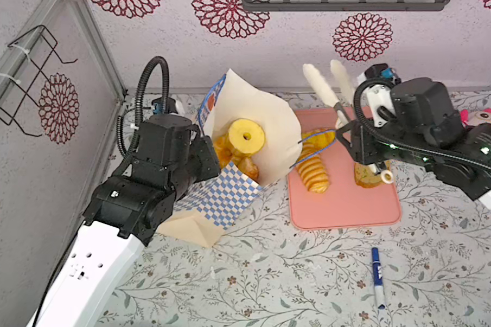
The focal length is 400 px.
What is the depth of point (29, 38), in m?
0.821
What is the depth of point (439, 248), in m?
0.919
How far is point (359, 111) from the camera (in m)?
0.531
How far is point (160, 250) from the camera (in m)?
0.917
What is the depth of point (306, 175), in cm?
100.5
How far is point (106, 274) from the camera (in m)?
0.443
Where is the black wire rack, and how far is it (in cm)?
(29, 56), 80.1 cm
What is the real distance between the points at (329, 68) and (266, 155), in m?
0.313
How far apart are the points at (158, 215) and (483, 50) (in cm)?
105.5
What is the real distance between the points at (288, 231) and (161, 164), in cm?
49.8
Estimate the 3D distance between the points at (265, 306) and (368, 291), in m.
0.220
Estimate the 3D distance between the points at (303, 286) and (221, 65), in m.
0.678
